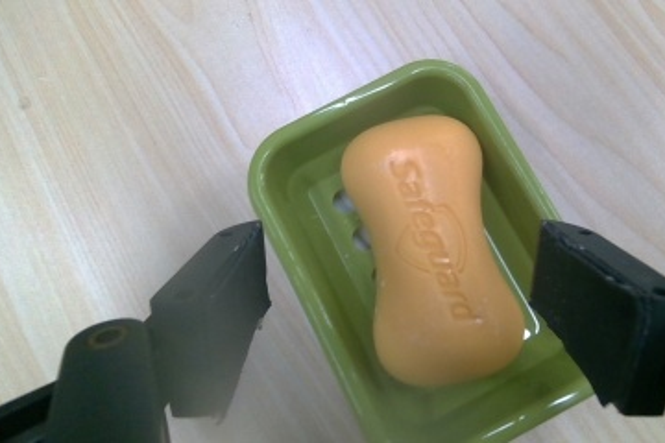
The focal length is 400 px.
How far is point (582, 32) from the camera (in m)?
0.186
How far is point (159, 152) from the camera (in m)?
0.183
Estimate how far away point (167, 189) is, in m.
0.180
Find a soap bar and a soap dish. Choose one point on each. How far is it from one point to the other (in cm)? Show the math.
Soap bar: pixel (431, 250), depth ≈ 12.9 cm
Soap dish: pixel (329, 272), depth ≈ 15.7 cm
Gap in the image plane ≈ 3.7 cm
Depth gap = 15.7 - 12.9 = 2.8 cm
Straight-line distance = sqrt(gap in the image plane^2 + depth gap^2) = sqrt(3.7^2 + 2.8^2) = 4.6 cm
